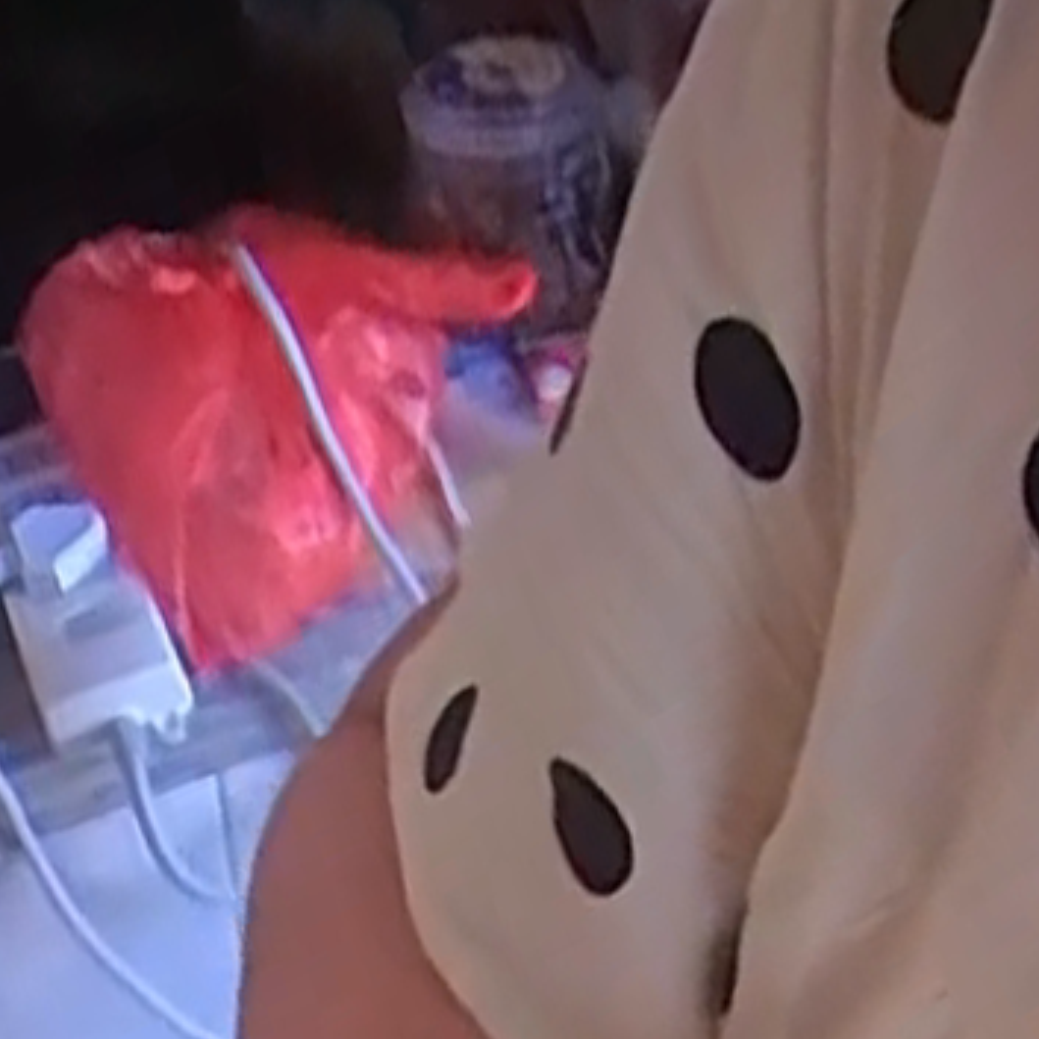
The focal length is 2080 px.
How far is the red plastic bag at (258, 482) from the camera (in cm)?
81.5
